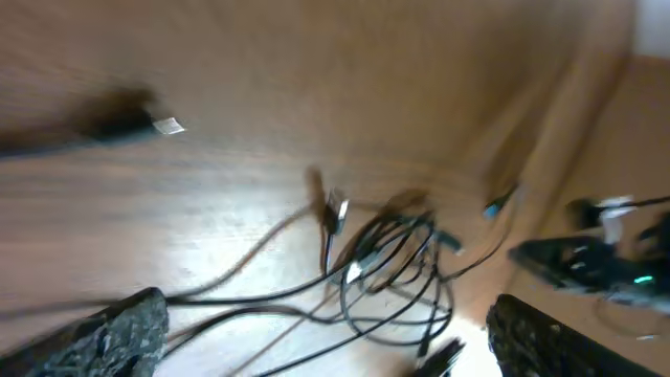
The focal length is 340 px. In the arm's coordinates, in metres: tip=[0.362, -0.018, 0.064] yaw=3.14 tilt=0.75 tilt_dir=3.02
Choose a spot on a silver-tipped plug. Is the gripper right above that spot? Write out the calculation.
Silver-tipped plug: pixel (169, 126)
Going straight down, the gripper lands at: (208, 198)
Offset right in the picture ≈ -0.009 m
Offset up in the picture ≈ 0.035 m
Picture right, in the arm's axes = (cos(yaw), sin(yaw)) = (cos(3.14), sin(3.14)) = (-1.000, 0.002)
Picture up, in the arm's axes = (-sin(yaw), cos(yaw)) = (-0.002, -1.000)
Move = offset right * picture right + offset up * picture up = -0.009 * (-1.000, 0.002) + 0.035 * (-0.002, -1.000) = (0.009, -0.035) m
Goal = tip + move = (0.362, -0.018) + (0.009, -0.035) = (0.371, -0.053) m
Length of the move = sqrt(0.009^2 + (-0.035)^2) = 0.036 m
Lined up (within 0.02 m)? 0.036 >= 0.02, so no
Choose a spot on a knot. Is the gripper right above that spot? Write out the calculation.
Knot: pixel (393, 263)
Going straight down, the gripper lands at: (208, 198)
Offset right in the picture ≈ 0.150 m
Offset up in the picture ≈ -0.135 m
Picture right, in the arm's axes = (cos(yaw), sin(yaw)) = (cos(3.14), sin(3.14)) = (-1.000, 0.002)
Picture up, in the arm's axes = (-sin(yaw), cos(yaw)) = (-0.002, -1.000)
Move = offset right * picture right + offset up * picture up = 0.150 * (-1.000, 0.002) + (-0.135) * (-0.002, -1.000) = (-0.150, 0.135) m
Goal = tip + move = (0.362, -0.018) + (-0.150, 0.135) = (0.212, 0.117) m
Length of the move = sqrt((-0.150)^2 + 0.135^2) = 0.202 m
Lined up (within 0.02 m)? 0.202 >= 0.02, so no
